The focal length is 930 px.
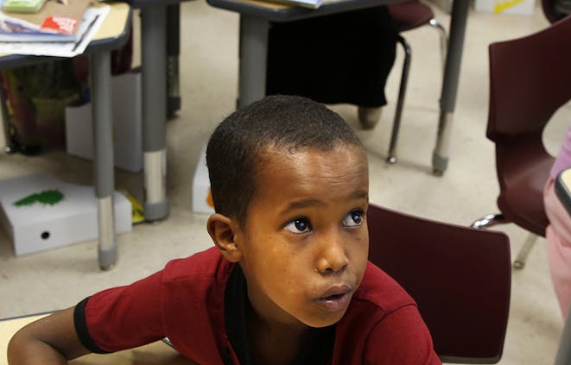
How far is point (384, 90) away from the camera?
367 cm

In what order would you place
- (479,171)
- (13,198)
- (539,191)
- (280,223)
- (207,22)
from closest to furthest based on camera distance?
1. (280,223)
2. (539,191)
3. (13,198)
4. (479,171)
5. (207,22)

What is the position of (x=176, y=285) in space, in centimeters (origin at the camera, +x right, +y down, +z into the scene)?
(-15, 14, 126)

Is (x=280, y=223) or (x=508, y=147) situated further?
(x=508, y=147)

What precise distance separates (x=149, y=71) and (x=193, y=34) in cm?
172

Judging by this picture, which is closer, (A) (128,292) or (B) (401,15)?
(A) (128,292)

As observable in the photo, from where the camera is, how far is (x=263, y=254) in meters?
1.13

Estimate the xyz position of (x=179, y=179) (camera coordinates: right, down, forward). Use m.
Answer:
(-0.38, -0.01, 3.32)

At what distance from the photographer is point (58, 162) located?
334 cm

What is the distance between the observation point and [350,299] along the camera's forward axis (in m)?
1.16

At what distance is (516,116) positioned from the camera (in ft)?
8.10

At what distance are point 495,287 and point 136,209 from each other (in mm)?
1644

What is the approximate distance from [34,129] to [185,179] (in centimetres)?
59

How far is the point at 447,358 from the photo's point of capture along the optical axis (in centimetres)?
168

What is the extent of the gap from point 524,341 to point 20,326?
1.66 meters

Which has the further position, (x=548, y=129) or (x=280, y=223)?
(x=548, y=129)

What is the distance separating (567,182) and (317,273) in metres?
0.94

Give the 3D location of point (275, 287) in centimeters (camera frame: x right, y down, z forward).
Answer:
(-1, 13, 112)

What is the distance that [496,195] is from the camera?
3352 mm

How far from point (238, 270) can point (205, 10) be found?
12.1 feet

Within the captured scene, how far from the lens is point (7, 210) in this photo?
2.87m

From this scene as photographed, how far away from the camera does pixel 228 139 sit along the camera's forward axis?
1.17m

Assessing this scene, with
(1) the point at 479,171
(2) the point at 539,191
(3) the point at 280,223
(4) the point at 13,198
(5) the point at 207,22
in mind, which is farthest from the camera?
(5) the point at 207,22
